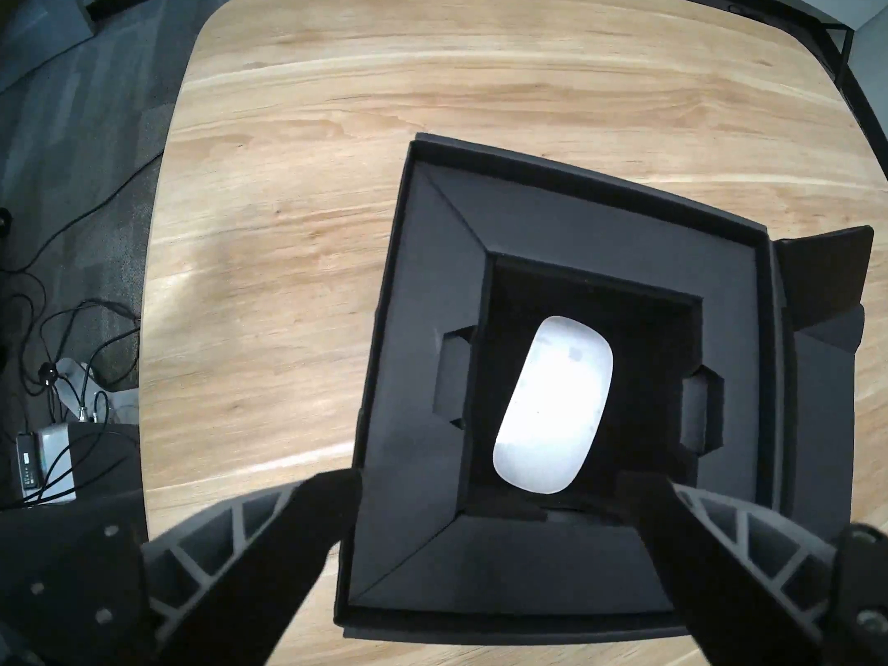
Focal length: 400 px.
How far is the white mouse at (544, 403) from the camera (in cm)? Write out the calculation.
True span ≈ 5.7 cm
Edge pixels: (513, 391), (599, 424)
Apparent span = sqrt((599 - 513)^2 + (424 - 391)^2) = 92 px
Distance = focal length * true span / apparent span = 400 * 5.7 / 92 = 24.8 cm
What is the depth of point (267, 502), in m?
0.08
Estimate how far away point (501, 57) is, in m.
0.38
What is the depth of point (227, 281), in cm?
29.9
